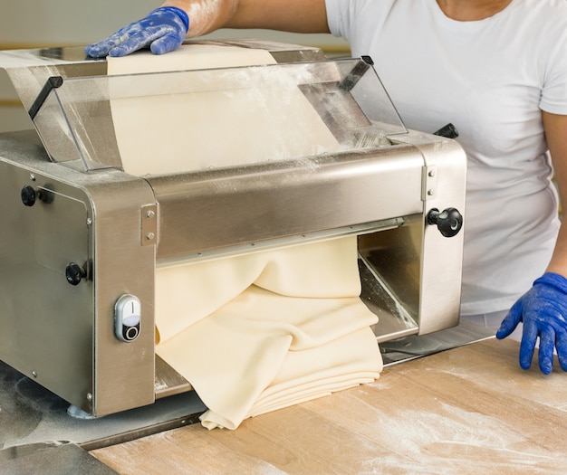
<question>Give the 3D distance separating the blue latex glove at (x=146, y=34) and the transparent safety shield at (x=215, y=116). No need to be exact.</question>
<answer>around 0.2 meters</answer>
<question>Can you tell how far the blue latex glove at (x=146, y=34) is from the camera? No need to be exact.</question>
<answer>around 2.2 meters</answer>
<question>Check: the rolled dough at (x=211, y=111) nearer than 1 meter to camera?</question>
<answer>no</answer>
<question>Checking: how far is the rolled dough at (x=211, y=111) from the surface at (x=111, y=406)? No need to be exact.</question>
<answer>around 0.5 meters</answer>
